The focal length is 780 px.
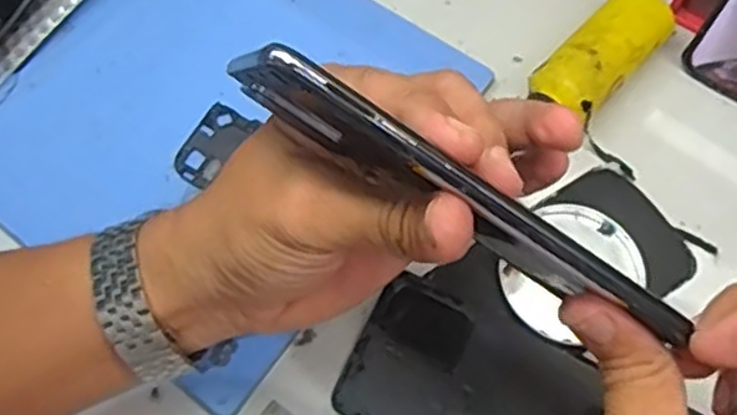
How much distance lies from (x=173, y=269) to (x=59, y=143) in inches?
6.71

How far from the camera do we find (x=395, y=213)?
0.242 metres

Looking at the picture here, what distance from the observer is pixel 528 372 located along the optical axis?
36.1cm

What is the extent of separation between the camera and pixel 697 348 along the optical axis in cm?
24.5

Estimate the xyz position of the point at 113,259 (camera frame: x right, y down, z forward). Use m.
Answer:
(-0.098, 0.020, 0.295)

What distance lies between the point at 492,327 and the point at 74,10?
278 millimetres

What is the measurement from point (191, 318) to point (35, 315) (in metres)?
0.062

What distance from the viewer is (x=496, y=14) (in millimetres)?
442

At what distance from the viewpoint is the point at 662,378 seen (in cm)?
25.5

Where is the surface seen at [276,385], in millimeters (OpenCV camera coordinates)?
(-43, 80, 366)

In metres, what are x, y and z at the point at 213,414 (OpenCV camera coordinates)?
(-0.071, 0.092, 0.359)

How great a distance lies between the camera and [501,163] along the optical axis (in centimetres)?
23.0

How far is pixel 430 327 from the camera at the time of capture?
37.3 centimetres

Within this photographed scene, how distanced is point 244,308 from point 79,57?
21.0 cm

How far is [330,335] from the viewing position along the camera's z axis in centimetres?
37.4

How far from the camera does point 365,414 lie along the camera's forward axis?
0.362 metres

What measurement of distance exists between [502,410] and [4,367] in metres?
0.209
